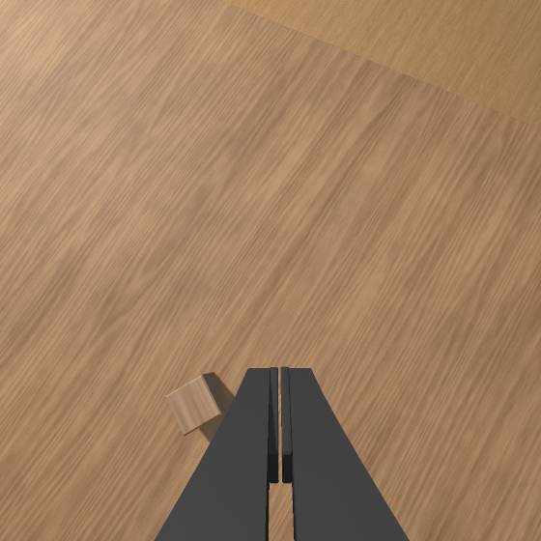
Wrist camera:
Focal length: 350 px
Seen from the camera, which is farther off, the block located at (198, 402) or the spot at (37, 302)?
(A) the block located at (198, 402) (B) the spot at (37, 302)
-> (B) the spot at (37, 302)
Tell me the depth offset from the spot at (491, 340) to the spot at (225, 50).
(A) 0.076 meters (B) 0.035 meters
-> (A) 0.076 meters
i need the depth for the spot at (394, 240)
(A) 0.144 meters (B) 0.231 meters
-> (B) 0.231 meters
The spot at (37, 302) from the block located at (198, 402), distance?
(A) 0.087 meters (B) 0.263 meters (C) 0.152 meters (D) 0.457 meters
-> (C) 0.152 meters
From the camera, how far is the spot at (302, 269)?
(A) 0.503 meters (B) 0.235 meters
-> (B) 0.235 meters
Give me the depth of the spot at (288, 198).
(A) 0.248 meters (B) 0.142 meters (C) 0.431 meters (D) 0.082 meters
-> (A) 0.248 meters
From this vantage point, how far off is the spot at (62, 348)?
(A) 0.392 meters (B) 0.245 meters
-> (B) 0.245 meters
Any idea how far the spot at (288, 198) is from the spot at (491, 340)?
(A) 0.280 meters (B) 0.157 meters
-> (B) 0.157 meters
